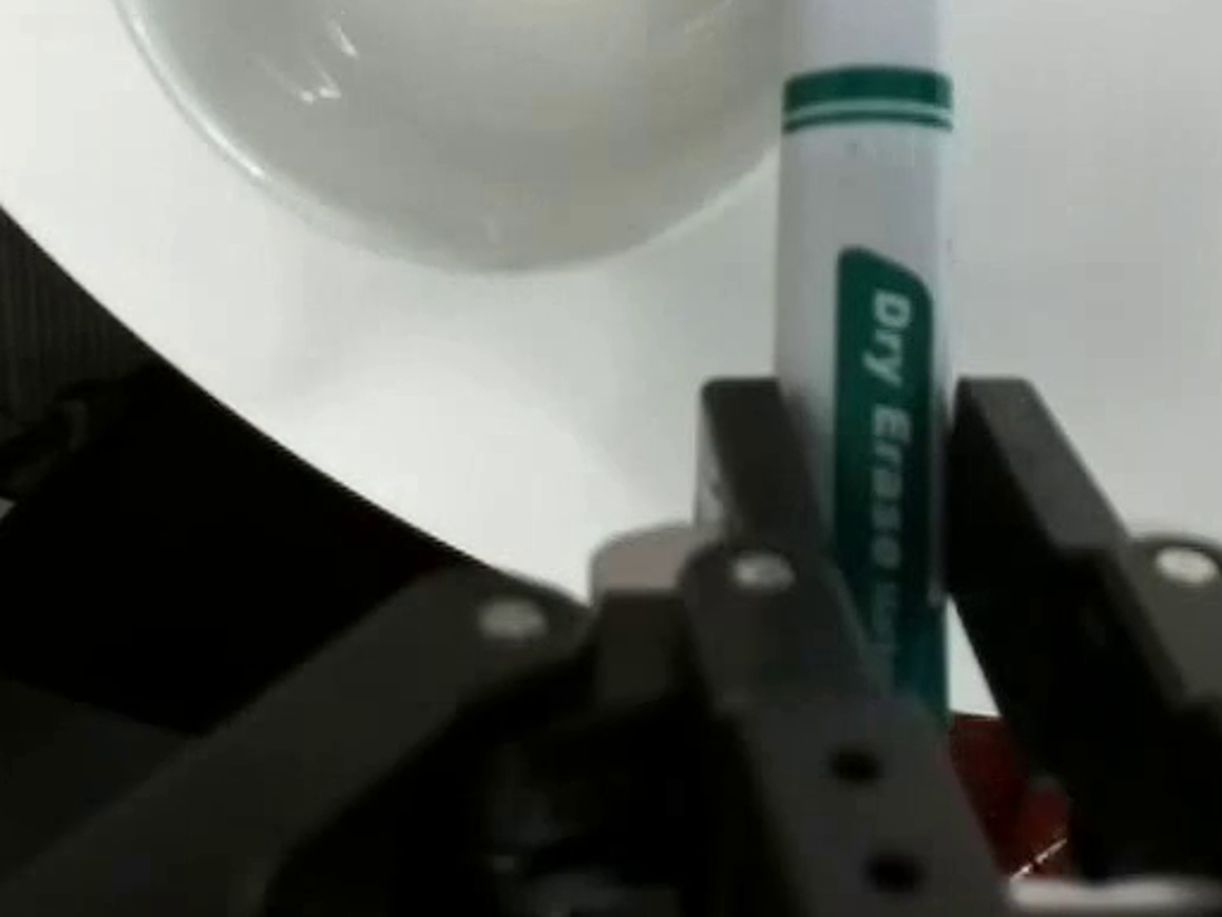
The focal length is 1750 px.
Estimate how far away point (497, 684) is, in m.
0.112
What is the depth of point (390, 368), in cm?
40.5
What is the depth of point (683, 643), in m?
0.121
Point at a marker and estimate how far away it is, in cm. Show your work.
Location: (867, 137)
Edges: (782, 155), (944, 158)
Apparent size = sqrt((944 - 782)**2 + (158 - 155)**2) = 162 px
Real size ~ 1.6 cm
Depth = focal length * real size / apparent size = 1750 * 1.6 / 162 = 17.3 cm
